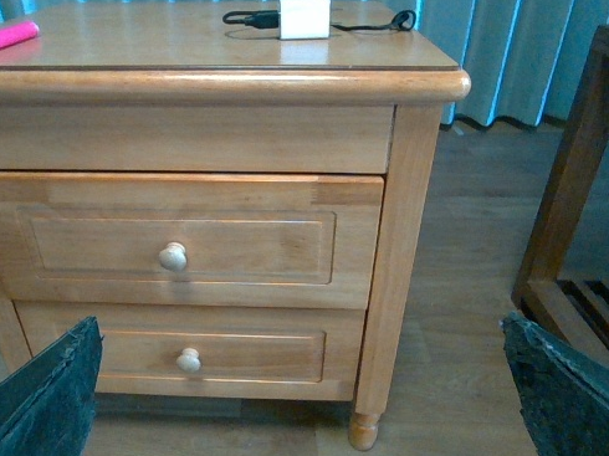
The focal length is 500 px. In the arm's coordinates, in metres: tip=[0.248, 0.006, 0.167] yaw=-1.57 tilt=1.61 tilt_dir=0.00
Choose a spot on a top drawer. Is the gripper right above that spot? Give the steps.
Top drawer: at (175, 237)
Spot straight below the gripper: below the picture
Offset right in the picture ≈ -0.086 m
Offset up in the picture ≈ 0.319 m
Picture right, in the arm's axes = (cos(yaw), sin(yaw)) = (cos(-1.57), sin(-1.57)) = (0.001, -1.000)
Picture up, in the arm's axes = (-sin(yaw), cos(yaw)) = (1.000, 0.001)
Move = offset right × picture right + offset up × picture up = -0.086 × (0.001, -1.000) + 0.319 × (1.000, 0.001) = (0.319, 0.086) m
New position = tip + move = (0.248, 0.006) + (0.319, 0.086) = (0.567, 0.092) m
Length of the move = √(0.319² + 0.086²) = 0.330 m
Lined up (within 0.02 m)? 0.330 ≥ 0.02, so no
